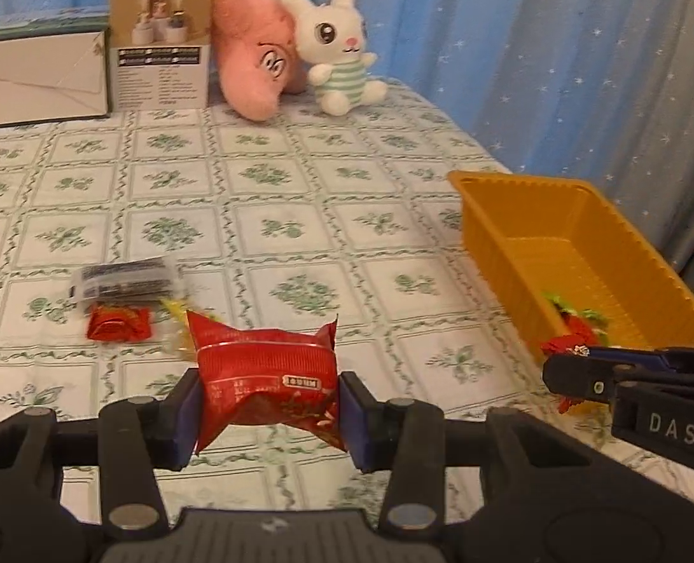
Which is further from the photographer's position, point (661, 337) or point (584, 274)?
point (584, 274)

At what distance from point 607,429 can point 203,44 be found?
2.036 feet

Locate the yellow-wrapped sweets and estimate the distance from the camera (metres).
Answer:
(175, 309), 0.311 metres

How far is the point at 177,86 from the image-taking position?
0.569 m

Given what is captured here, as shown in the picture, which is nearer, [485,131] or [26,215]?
[26,215]

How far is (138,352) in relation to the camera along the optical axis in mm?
302

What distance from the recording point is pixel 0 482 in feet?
0.181

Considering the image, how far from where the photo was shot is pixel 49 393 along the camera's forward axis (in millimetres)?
260

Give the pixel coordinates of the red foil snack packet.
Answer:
[267,379]

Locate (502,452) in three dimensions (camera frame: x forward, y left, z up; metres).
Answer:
(0.083, -0.030, -0.032)

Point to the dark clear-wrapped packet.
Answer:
(127, 281)

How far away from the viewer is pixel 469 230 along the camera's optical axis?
0.448 meters

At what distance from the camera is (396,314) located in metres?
0.383

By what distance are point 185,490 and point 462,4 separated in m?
0.931

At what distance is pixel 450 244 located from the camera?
0.474m

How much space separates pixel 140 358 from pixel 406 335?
0.199 metres

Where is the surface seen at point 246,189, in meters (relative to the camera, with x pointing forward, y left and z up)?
(0.467, 0.100, 0.093)

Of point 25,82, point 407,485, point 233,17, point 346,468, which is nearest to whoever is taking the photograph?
point 407,485

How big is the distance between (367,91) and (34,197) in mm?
473

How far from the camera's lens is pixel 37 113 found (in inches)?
19.42
